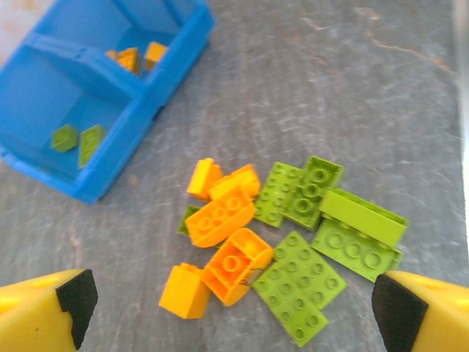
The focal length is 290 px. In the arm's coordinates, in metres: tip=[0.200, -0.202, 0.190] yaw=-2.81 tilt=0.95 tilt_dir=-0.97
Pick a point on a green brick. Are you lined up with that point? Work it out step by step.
Green brick: pixel (313, 275)
Going straight down, the gripper lands at: (311, 303)
Error right in the image ~ 0.004 m
Error up in the image ~ 0.022 m
Image right, in the arm's axes = (cos(yaw), sin(yaw)) = (cos(-2.81), sin(-2.81)) = (-0.946, -0.326)
Image up, in the arm's axes = (-sin(yaw), cos(yaw)) = (0.326, -0.946)
Move = error right * image right + error up * image up = 0.004 * (-0.946, -0.326) + 0.022 * (0.326, -0.946) = (0.003, -0.022) m
Goal = tip + move = (0.200, -0.202) + (0.003, -0.022) = (0.203, -0.224) m
Distance to move = sqrt(0.003**2 + (-0.022)**2) = 0.022 m
Lined up (within 0.02 m)? 0.022 >= 0.02, so no
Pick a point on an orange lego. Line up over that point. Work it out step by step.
Orange lego: pixel (243, 254)
Going straight down, the gripper lands at: (311, 303)
Error right in the image ~ -0.049 m
Error up in the image ~ 0.038 m
Image right, in the arm's axes = (cos(yaw), sin(yaw)) = (cos(-2.81), sin(-2.81)) = (-0.946, -0.326)
Image up, in the arm's axes = (-sin(yaw), cos(yaw)) = (0.326, -0.946)
Move = error right * image right + error up * image up = -0.049 * (-0.946, -0.326) + 0.038 * (0.326, -0.946) = (0.059, -0.020) m
Goal = tip + move = (0.200, -0.202) + (0.059, -0.020) = (0.259, -0.222) m
Distance to move = sqrt(0.059**2 + (-0.020)**2) = 0.062 m
Already lined up (within 0.02 m)? 0.062 >= 0.02, so no
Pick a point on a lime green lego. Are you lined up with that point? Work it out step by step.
Lime green lego: pixel (375, 221)
Going straight down, the gripper lands at: (311, 303)
Error right in the image ~ 0.059 m
Error up in the image ~ 0.056 m
Image right, in the arm's axes = (cos(yaw), sin(yaw)) = (cos(-2.81), sin(-2.81)) = (-0.946, -0.326)
Image up, in the arm's axes = (-sin(yaw), cos(yaw)) = (0.326, -0.946)
Move = error right * image right + error up * image up = 0.059 * (-0.946, -0.326) + 0.056 * (0.326, -0.946) = (-0.038, -0.072) m
Goal = tip + move = (0.200, -0.202) + (-0.038, -0.072) = (0.162, -0.274) m
Distance to move = sqrt((-0.038)**2 + (-0.072)**2) = 0.081 m
Lined up (within 0.02 m)? 0.081 >= 0.02, so no
